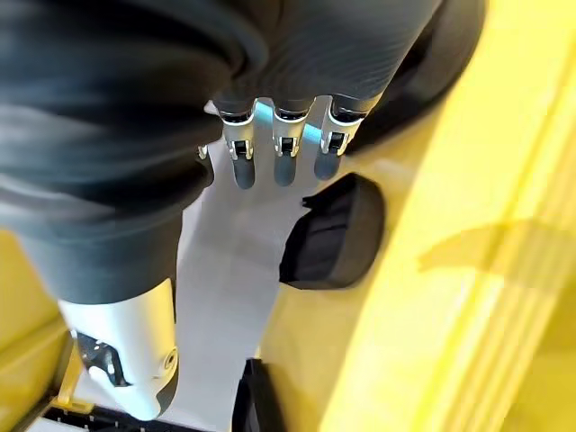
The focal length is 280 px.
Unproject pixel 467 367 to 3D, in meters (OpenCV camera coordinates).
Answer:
(0.110, 0.078, 0.161)

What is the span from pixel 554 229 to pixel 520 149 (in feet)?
0.153

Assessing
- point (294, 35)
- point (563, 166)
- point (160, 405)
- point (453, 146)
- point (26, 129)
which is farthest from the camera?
point (453, 146)

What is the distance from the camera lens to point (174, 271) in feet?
0.253

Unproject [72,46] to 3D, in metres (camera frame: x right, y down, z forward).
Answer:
(-0.029, -0.026, 0.040)

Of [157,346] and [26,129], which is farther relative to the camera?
[157,346]

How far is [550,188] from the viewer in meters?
0.148

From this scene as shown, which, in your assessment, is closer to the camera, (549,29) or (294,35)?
(294,35)

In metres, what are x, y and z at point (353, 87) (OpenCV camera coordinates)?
(0.025, -0.046, 0.091)

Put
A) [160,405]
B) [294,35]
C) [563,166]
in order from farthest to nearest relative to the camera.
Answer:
[563,166], [160,405], [294,35]

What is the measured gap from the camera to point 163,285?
75mm

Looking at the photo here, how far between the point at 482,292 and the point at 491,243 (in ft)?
0.093

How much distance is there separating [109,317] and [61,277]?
15mm

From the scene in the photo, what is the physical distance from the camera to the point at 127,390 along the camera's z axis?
0.084m

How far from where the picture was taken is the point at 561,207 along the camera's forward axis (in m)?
0.149

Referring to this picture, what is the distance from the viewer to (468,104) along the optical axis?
0.661ft

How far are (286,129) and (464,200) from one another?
12.4 centimetres

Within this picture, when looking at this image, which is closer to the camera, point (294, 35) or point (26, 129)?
point (26, 129)

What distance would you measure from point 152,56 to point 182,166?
2.2 cm

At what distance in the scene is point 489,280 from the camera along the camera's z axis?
15.9 centimetres

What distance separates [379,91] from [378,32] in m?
0.027

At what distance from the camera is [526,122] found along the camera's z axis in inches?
6.23

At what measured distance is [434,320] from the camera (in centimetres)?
18.3
